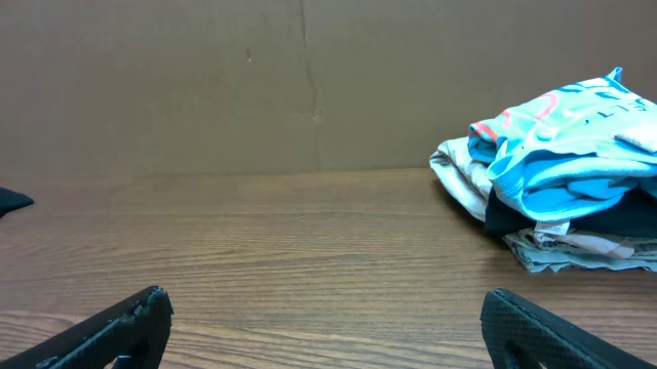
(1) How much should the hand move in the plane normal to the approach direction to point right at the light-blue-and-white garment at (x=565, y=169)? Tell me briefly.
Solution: Go 20.3 centimeters right and 3.5 centimeters down.
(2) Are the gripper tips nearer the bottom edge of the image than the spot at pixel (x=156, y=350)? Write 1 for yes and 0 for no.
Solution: 0.
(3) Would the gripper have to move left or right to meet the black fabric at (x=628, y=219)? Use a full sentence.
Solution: Compared with the jaws, the black fabric at (x=628, y=219) is off to the right.
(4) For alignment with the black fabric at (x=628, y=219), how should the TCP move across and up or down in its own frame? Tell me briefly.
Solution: Shift 26.4 centimeters right and 7.8 centimeters down.
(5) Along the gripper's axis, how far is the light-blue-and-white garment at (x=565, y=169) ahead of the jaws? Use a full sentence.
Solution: Along the tool axis, the light-blue-and-white garment at (x=565, y=169) sits beyond the tool tip by 19.0 centimeters.
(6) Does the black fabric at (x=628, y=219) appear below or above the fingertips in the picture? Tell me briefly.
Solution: The black fabric at (x=628, y=219) appears above the fingertips in the picture.
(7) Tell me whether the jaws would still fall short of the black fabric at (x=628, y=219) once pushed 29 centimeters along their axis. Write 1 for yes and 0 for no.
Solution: 0
